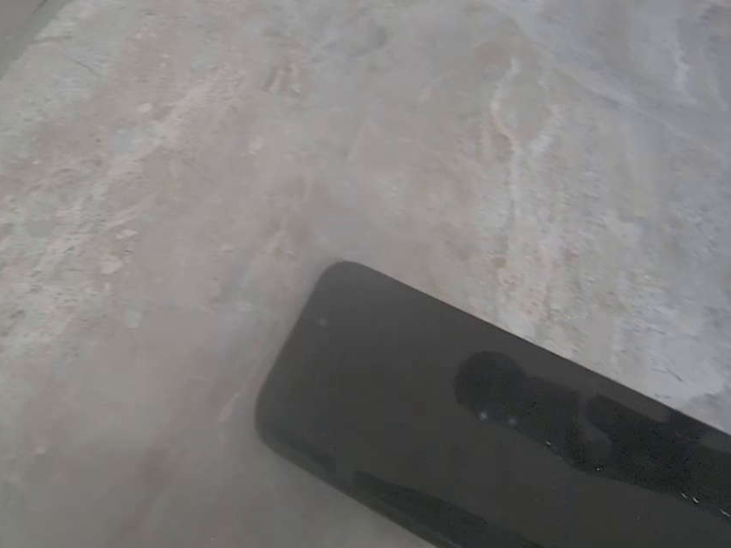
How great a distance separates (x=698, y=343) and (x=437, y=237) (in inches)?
3.51

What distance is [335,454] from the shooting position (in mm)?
177

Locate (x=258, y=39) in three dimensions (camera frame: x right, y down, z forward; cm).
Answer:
(-5.6, -11.4, 29.2)

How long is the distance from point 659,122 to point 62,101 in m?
0.274

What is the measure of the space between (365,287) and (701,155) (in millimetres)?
167

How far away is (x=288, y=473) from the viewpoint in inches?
6.80

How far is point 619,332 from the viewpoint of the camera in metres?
0.225

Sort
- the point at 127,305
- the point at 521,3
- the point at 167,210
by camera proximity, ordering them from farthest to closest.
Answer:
1. the point at 521,3
2. the point at 167,210
3. the point at 127,305

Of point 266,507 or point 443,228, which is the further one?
point 443,228

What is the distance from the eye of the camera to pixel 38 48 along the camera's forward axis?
0.269 m

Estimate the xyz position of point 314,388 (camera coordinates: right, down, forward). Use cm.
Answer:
(-1.8, 3.4, 18.8)

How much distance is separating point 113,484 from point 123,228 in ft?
0.304

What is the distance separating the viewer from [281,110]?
10.33 inches

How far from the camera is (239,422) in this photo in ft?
0.584

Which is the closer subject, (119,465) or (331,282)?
(119,465)

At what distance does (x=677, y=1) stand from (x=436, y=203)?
0.220 meters

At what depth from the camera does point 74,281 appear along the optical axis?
0.637 feet

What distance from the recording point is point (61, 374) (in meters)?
0.174

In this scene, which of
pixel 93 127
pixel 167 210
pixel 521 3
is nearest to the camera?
pixel 167 210

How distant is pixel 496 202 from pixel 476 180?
1.2 cm

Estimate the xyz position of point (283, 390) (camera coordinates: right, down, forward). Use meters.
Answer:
(-0.027, 0.035, 0.186)

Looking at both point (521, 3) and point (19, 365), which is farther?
point (521, 3)

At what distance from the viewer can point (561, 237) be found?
245 mm
